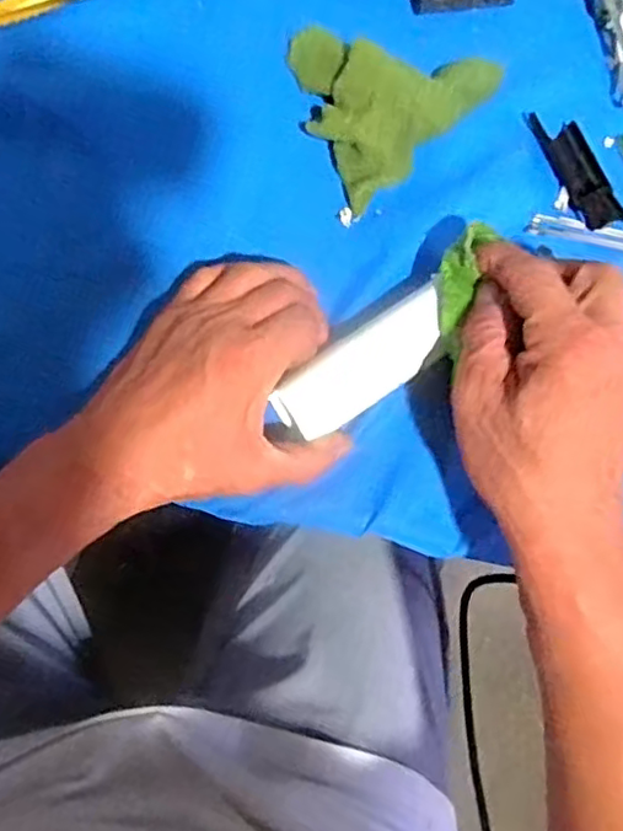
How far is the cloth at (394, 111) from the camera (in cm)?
38.2
